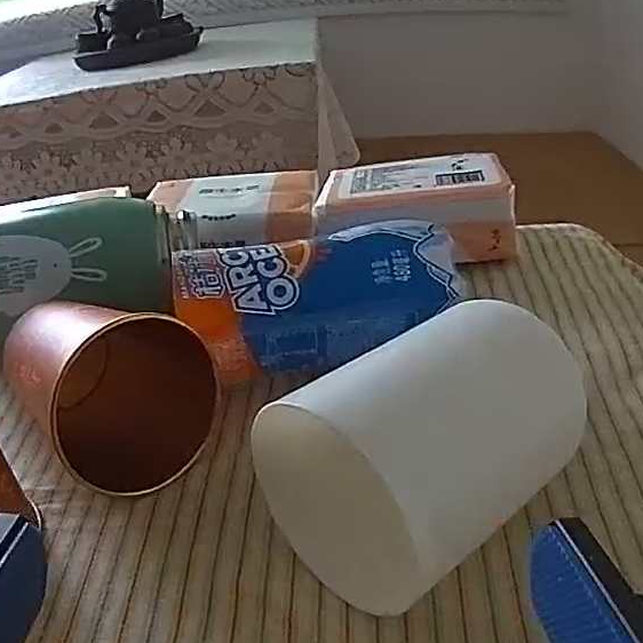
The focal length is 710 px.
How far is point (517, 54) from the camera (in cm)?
161.8
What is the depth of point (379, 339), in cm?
30.6
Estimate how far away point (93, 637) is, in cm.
21.7
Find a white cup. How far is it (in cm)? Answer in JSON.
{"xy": [393, 465], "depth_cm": 18.1}
